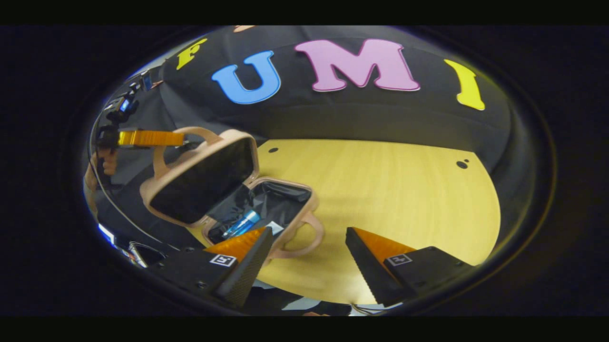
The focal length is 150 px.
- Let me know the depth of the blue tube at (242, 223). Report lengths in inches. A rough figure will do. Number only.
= 14
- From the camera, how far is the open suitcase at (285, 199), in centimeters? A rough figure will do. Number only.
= 43
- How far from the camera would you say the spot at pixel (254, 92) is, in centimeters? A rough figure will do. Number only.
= 47
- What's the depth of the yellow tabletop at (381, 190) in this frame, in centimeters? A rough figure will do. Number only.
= 38
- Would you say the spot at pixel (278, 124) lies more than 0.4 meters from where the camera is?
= Yes.
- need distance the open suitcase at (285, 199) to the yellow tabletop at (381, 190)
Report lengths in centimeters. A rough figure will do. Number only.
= 29
